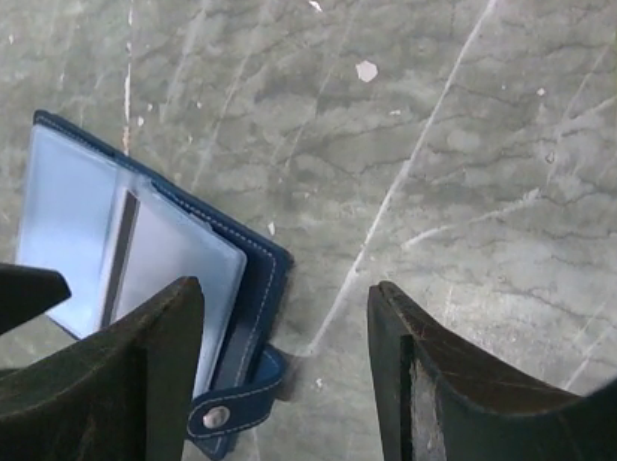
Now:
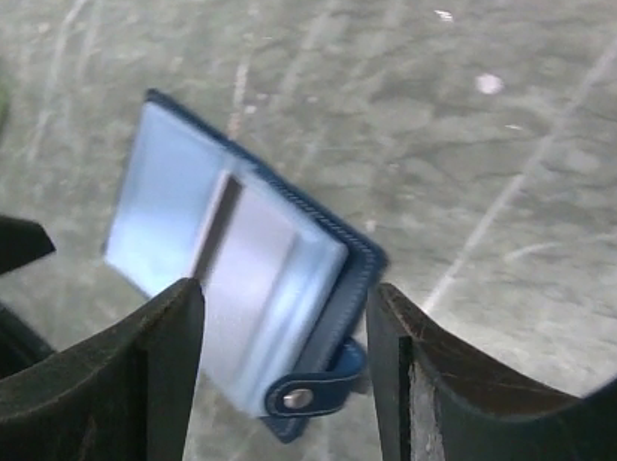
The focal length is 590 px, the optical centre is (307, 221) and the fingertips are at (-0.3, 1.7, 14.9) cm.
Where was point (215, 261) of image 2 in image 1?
[122, 284]
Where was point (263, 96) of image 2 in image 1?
[150, 106]
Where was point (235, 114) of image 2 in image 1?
[126, 128]
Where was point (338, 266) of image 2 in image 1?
[240, 274]
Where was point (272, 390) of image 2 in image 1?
[190, 411]
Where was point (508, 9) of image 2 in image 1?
out of view
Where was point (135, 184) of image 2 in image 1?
[33, 211]
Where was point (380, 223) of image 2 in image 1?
[280, 224]
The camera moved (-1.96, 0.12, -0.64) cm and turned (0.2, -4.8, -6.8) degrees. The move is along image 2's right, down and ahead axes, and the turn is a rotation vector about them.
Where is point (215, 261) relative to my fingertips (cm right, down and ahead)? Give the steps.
Match in image 1: (122, 284)
Lens distortion: small
With the camera's turn undone = (122, 284) rotated by (-0.2, 4.8, 6.8) degrees = (169, 266)
Disparity in x = 169 − 215 = -46 px
Pixels from centre = 169 − 307 = -138 px
Depth = (focal length × move right − pixels from centre × move ahead) ÷ disparity = (590 × (-1.96) − (-138) × (-0.64)) ÷ (-46) = (-1156.4 − 88.32) ÷ (-46) = -1244.72 ÷ (-46) = 27.1 cm
Right of the camera = (x − centre x) × depth ÷ focal length = (215 − 307) × 27.1 ÷ 590 = -4.2 cm
Down from the camera = (y − centre y) × depth ÷ focal length = (261 − 221) × 27.1 ÷ 590 = 1.8 cm
Offset = (right, down, depth) − fingertips = (-4.2, 1.8, 27.1) − (-0.3, 1.7, 14.9) = (-3.9, 0.1, 12.2) cm
If I closed now, would that point be between the fingertips? no
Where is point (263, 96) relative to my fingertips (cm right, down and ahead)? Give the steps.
Match in image 1: (150, 106)
Lens distortion: small
With the camera's turn undone = (150, 106) rotated by (-0.2, 4.8, 6.8) degrees = (216, 96)
Disparity in x = 216 − 263 = -47 px
Pixels from centre = 216 − 307 = -91 px
Depth = (focal length × move right − pixels from centre × move ahead) ÷ disparity = (590 × (-1.96) − (-91) × (-0.64)) ÷ (-47) = (-1156.4 − 58.24) ÷ (-47) = -1214.64 ÷ (-47) = 25.8 cm
Right of the camera = (x − centre x) × depth ÷ focal length = (263 − 307) × 25.8 ÷ 590 = -1.9 cm
Down from the camera = (y − centre y) × depth ÷ focal length = (96 − 221) × 25.8 ÷ 590 = -5.5 cm
Offset = (right, down, depth) − fingertips = (-1.9, -5.5, 25.8) − (-0.3, 1.7, 14.9) = (-1.6, -7.2, 10.9) cm
If I closed now, would that point be between the fingertips? no
